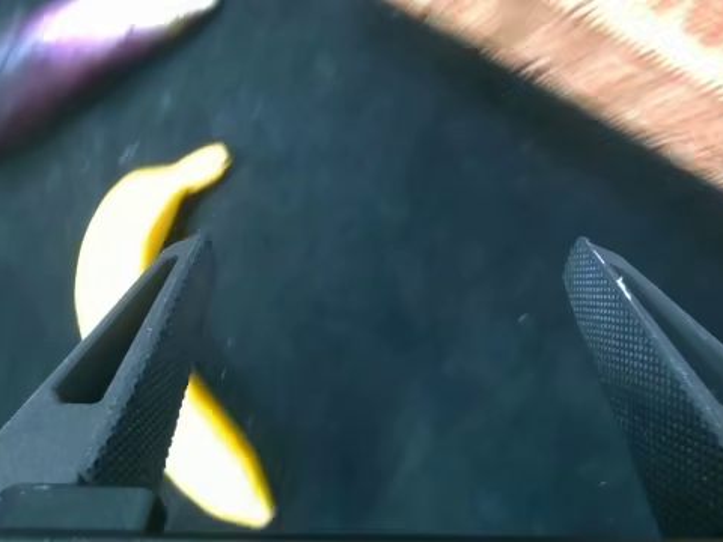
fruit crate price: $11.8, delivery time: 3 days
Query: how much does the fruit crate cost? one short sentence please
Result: the fruit crate costs $11.8.
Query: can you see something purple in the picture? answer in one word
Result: yes
Query: The yellow banana seen at <116, 240> to point <404, 384>, how far? Tell me briefly.
Result: About 0.159 metres apart.
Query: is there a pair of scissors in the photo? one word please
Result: no
Query: Does the yellow banana seen at <116, 240> fall at a range of less than 0.1 metres from the camera?
Result: Nope
Query: What's the distance from my viewpoint to point <175, 178>? Tell me briefly.
Result: I'd say 0.244 metres.
Query: More than 0.45 metres between the camera and point <577, 155>?
Result: Nope
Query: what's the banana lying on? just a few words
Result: on a dark surface
